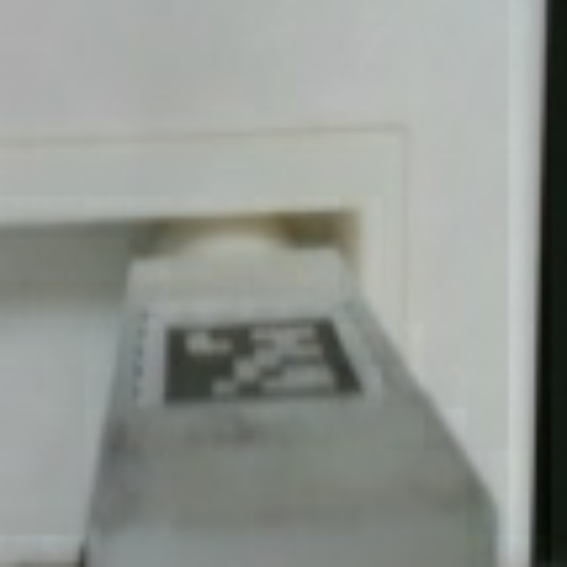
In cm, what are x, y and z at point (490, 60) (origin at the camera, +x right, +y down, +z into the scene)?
(3.0, -1.8, 12.5)

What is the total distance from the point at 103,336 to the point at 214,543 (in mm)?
89

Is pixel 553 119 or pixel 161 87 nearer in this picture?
pixel 161 87

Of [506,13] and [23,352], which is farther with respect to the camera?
[23,352]

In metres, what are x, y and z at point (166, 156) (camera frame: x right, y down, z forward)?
(-0.017, -0.010, 0.120)

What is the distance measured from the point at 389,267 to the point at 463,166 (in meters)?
0.014

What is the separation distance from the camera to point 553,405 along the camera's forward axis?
0.537 feet

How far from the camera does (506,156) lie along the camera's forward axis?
0.127 meters

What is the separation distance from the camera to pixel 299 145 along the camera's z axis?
0.123 metres

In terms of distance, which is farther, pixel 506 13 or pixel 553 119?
pixel 553 119

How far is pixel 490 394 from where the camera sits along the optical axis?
0.131 m

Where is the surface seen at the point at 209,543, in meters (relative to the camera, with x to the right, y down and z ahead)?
(-0.006, 0.011, 0.064)

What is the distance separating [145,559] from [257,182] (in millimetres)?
62

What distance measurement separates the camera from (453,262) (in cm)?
12.8

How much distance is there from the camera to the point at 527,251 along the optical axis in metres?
0.129

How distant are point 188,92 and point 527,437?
6.0 cm

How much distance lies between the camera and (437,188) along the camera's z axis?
0.126 m

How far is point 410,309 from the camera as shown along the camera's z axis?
12.8 centimetres

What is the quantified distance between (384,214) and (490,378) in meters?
0.022

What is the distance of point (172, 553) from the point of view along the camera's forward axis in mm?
64

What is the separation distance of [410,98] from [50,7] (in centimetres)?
5.3
